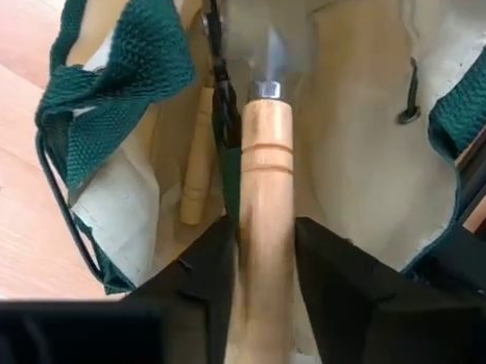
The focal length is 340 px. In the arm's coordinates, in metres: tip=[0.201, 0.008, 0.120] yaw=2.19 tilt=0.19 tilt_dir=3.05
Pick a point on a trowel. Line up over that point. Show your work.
Trowel: at (263, 176)
Going straight down, the gripper lands at: (269, 233)
Gap right in the image ≈ -0.004 m
Gap up in the image ≈ 0.020 m
Image right, in the arm's axes = (cos(yaw), sin(yaw)) = (cos(2.19), sin(2.19)) = (-0.580, 0.814)
Image up, in the arm's axes = (-sin(yaw), cos(yaw)) = (-0.814, -0.580)
Move = gap right * image right + gap up * image up = -0.004 * (-0.580, 0.814) + 0.020 * (-0.814, -0.580) = (-0.014, -0.015) m
Goal = tip + move = (0.201, 0.008) + (-0.014, -0.015) = (0.187, -0.007) m
Length of the move = sqrt((-0.014)^2 + (-0.015)^2) = 0.021 m
Lined up before moving (within 0.02 m)? 0.021 >= 0.02, so no
